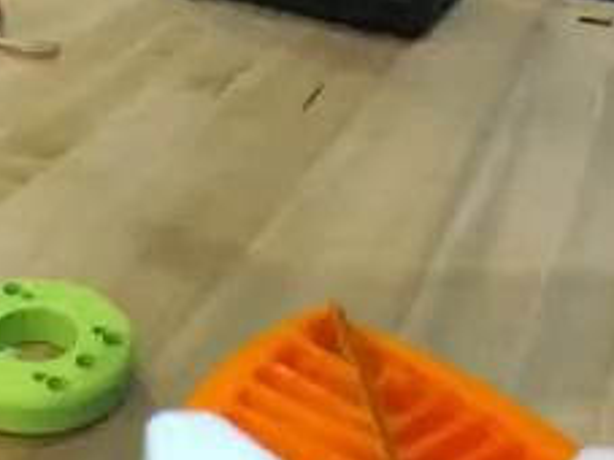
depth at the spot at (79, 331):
41.3cm.
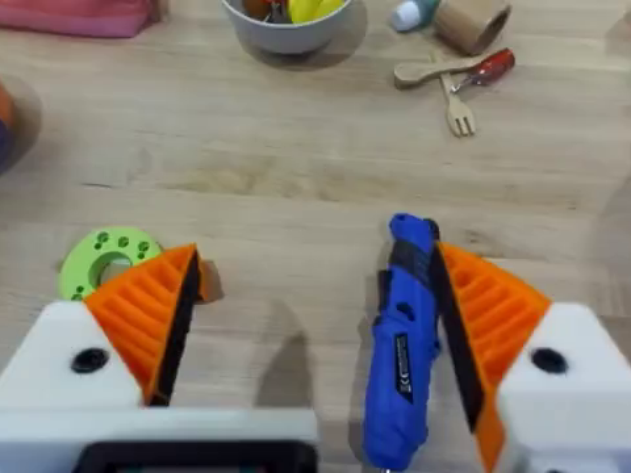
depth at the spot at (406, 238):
40.7cm.
